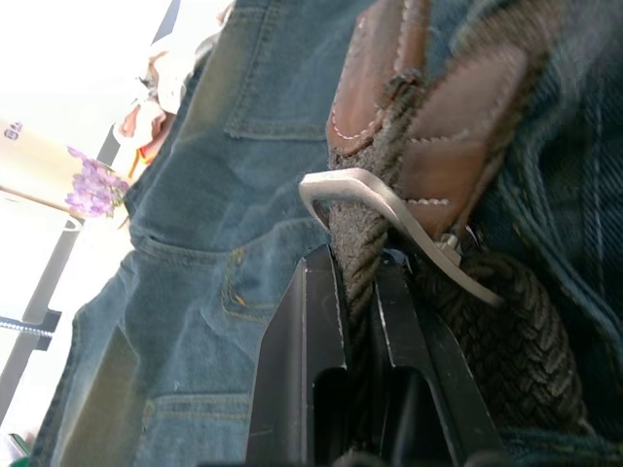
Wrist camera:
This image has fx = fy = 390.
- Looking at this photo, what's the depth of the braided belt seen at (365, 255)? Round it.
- 7 centimetres.
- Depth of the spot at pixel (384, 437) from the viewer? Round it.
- 6 centimetres.
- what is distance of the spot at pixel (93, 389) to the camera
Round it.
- 25 centimetres.
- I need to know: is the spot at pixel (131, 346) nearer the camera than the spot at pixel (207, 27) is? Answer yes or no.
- Yes.
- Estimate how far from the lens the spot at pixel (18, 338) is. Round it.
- 59 centimetres.
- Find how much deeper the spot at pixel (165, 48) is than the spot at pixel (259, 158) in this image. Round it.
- 18 centimetres.
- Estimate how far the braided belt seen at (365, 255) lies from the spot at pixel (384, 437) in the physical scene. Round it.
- 3 centimetres.
